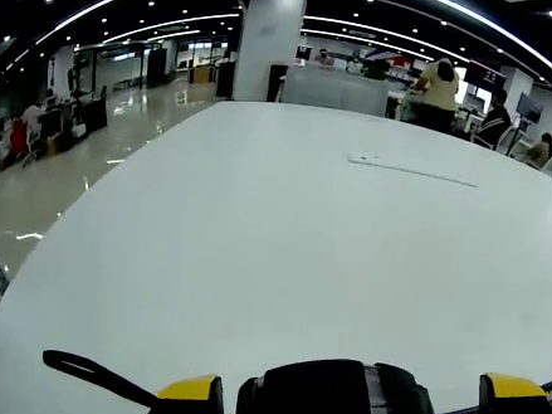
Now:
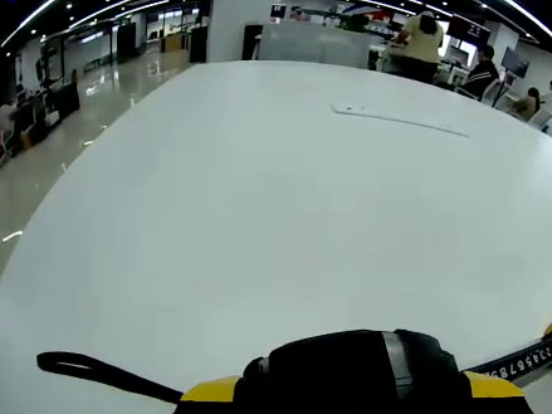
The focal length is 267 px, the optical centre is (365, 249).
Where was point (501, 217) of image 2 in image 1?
[509, 268]
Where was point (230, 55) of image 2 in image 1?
[255, 94]
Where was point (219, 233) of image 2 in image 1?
[230, 272]
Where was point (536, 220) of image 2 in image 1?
[545, 270]
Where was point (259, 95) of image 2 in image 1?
[280, 138]
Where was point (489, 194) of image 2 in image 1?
[499, 245]
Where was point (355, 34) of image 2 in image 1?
[374, 81]
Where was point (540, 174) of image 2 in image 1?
[551, 222]
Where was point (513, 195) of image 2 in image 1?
[523, 245]
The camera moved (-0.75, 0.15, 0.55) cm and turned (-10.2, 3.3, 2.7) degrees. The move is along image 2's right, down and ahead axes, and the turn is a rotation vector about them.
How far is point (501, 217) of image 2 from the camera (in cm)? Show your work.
Match in image 1: (509, 268)
Lens distortion: too large to triangulate
Depth by eye ~ 29.0 cm
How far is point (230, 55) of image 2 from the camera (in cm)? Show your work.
Match in image 1: (255, 94)
Lens distortion: too large to triangulate
Depth by eye ~ 312.7 cm
